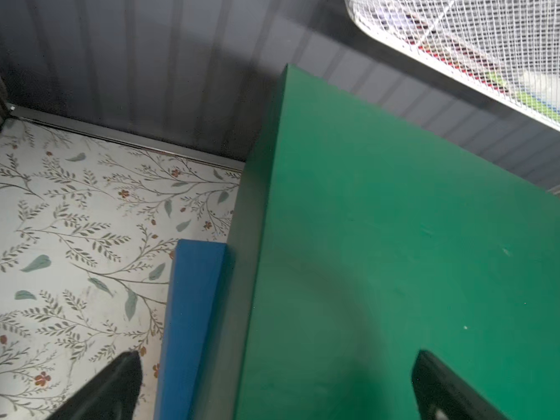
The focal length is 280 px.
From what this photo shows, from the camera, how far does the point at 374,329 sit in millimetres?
113

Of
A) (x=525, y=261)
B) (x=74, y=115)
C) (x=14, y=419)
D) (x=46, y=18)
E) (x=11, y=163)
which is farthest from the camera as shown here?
(x=74, y=115)

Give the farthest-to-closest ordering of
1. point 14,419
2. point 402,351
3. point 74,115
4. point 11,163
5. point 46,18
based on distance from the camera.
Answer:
1. point 74,115
2. point 11,163
3. point 46,18
4. point 14,419
5. point 402,351

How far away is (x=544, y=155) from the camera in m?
0.617

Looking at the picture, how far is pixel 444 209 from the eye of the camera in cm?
17.5

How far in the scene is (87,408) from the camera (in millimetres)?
70

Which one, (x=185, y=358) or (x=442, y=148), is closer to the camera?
(x=185, y=358)

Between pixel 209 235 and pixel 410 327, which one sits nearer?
pixel 410 327

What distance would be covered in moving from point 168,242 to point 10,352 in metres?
0.214

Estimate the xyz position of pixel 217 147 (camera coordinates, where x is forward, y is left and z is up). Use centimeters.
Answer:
(56.9, 12.7, 12.0)

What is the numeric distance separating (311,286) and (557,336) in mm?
159

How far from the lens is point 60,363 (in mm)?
336

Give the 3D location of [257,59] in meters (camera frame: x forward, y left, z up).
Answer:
(0.412, 0.034, 0.209)

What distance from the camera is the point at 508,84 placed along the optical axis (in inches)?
13.02

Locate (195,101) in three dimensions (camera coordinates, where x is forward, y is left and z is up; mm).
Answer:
(471, 144, 173)

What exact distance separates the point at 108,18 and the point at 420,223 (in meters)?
0.433

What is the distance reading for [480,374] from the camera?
0.414 ft

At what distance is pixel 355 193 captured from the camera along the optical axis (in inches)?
5.80

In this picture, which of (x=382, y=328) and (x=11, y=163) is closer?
(x=382, y=328)

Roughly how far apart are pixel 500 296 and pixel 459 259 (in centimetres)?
2.9

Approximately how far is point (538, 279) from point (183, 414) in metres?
0.237

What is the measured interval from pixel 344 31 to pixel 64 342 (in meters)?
0.527

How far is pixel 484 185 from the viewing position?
210 mm
